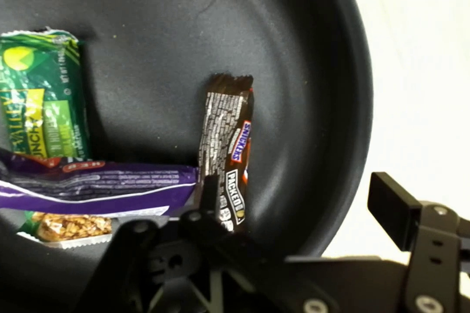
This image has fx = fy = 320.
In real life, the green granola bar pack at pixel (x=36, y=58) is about 7.0cm long.
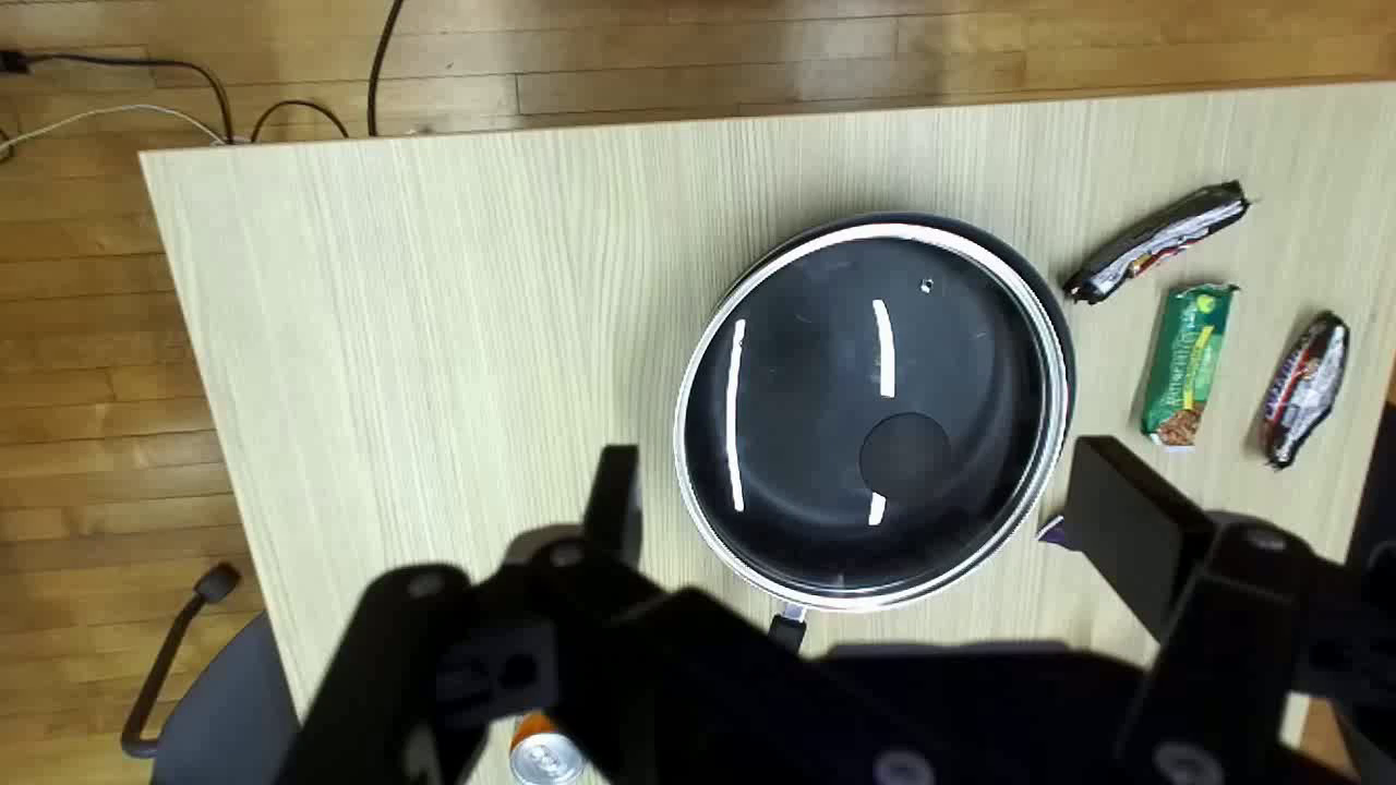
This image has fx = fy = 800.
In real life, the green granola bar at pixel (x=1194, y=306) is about 12.6cm long.
